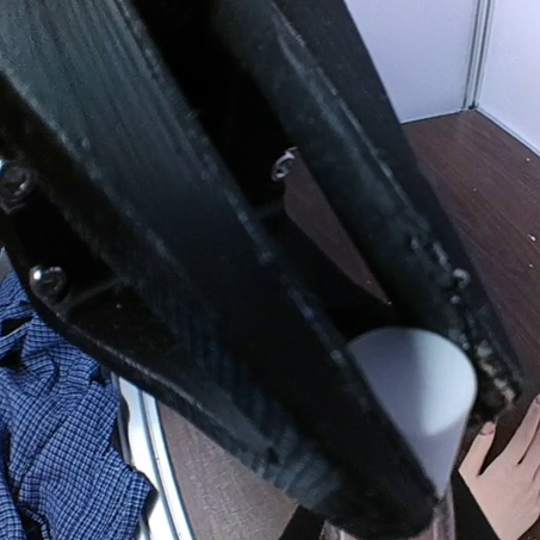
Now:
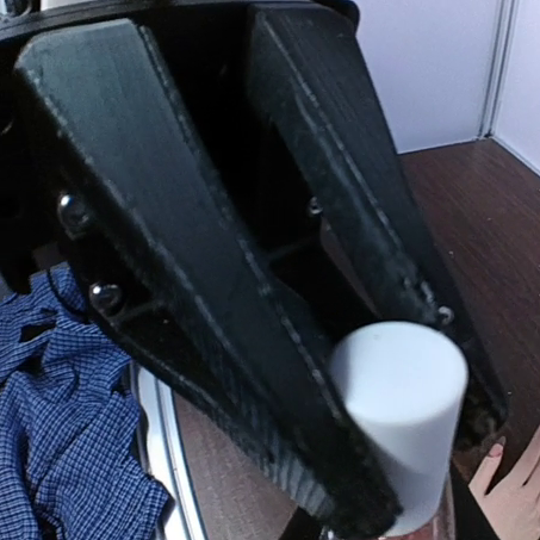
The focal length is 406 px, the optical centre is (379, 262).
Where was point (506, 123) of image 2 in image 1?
[490, 94]
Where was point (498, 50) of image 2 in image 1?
[480, 20]
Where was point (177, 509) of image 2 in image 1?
[160, 500]
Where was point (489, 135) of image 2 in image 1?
[473, 106]
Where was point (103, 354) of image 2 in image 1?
hidden
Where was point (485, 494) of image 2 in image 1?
[478, 474]
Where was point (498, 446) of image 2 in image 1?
[490, 424]
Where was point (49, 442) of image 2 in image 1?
[30, 437]
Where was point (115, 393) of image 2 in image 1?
[93, 383]
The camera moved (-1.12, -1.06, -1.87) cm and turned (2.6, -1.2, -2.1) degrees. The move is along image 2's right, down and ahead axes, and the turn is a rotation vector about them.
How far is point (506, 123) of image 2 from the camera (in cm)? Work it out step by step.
Same point in image 1: (490, 94)
Lens distortion: too large to triangulate
Depth ≈ 83.6 cm
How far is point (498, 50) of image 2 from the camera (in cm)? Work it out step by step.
Same point in image 1: (480, 20)
Lens distortion: too large to triangulate
Depth ≈ 75.6 cm
